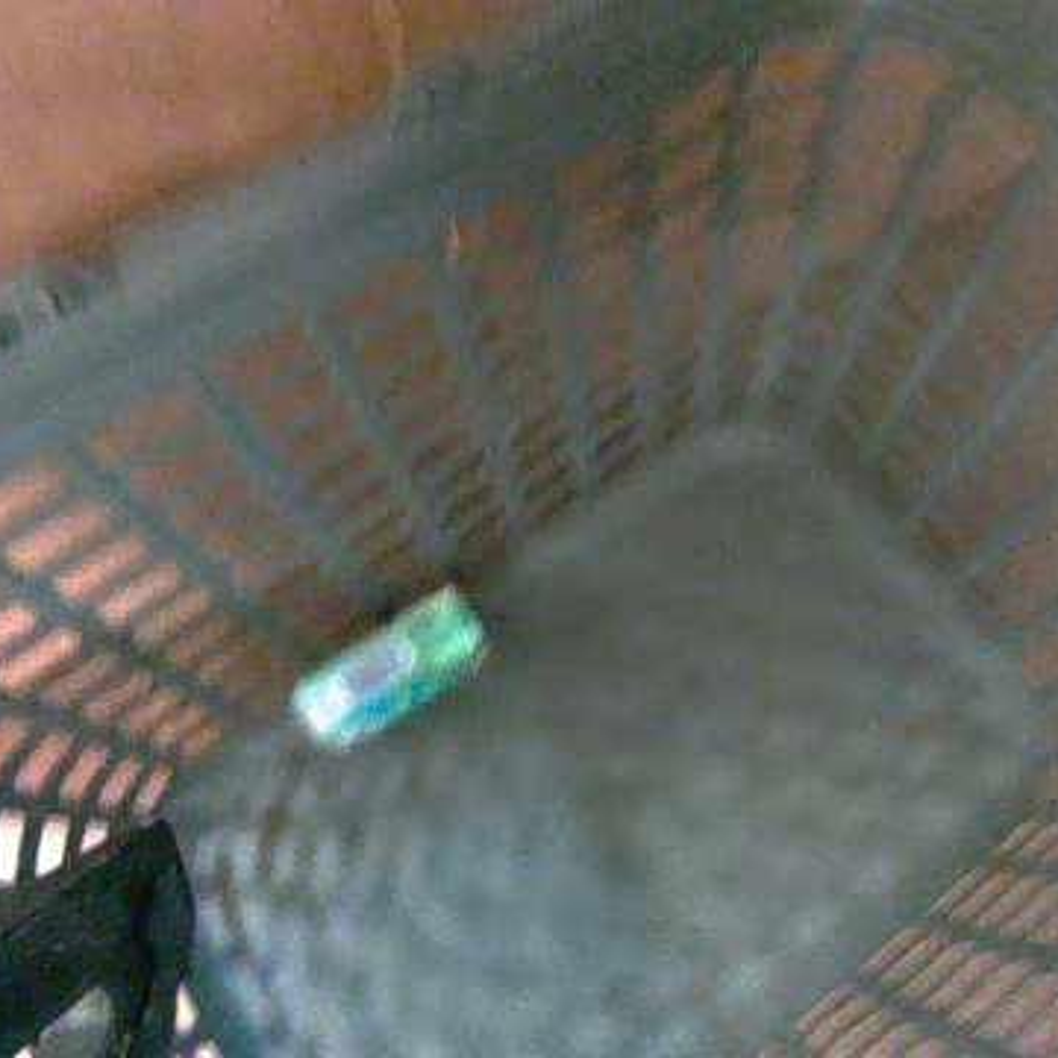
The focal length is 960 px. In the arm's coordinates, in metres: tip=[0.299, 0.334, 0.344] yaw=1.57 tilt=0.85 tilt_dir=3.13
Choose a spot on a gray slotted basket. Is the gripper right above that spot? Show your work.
Gray slotted basket: at (865, 224)
Spot straight below the gripper: (633, 908)
Error right in the image ≈ 0.079 m
Error up in the image ≈ 0.227 m
Image right, in the arm's axes = (cos(yaw), sin(yaw)) = (cos(1.57), sin(1.57)) = (0.001, 1.000)
Image up, in the arm's axes = (-sin(yaw), cos(yaw)) = (-1.000, 0.001)
Move = error right × image right + error up × image up = 0.079 × (0.001, 1.000) + 0.227 × (-1.000, 0.001) = (-0.227, 0.079) m
Target = tip + move = (0.299, 0.334) + (-0.227, 0.079) = (0.072, 0.413) m
Distance to move = √((-0.227)² + 0.079²) = 0.240 m
Lined up (within 0.02 m)? 0.240 ≥ 0.02, so no
